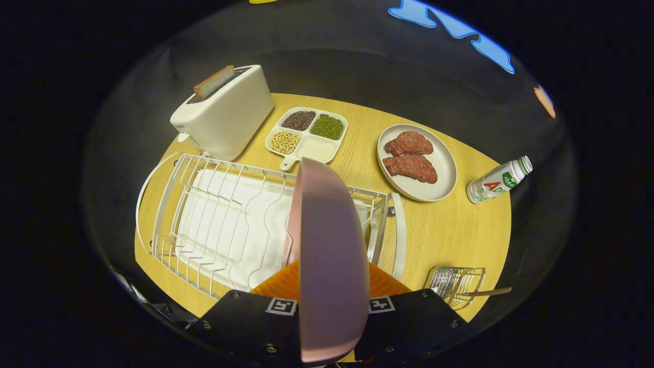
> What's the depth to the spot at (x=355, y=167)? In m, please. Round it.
About 0.34 m
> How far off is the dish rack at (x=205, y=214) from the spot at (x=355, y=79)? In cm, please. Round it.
About 55 cm
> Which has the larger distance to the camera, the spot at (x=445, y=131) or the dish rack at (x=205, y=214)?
The spot at (x=445, y=131)
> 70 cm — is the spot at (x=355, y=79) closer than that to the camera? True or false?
True
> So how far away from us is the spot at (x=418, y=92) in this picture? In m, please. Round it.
About 0.35 m
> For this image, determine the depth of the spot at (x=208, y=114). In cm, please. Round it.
About 19 cm
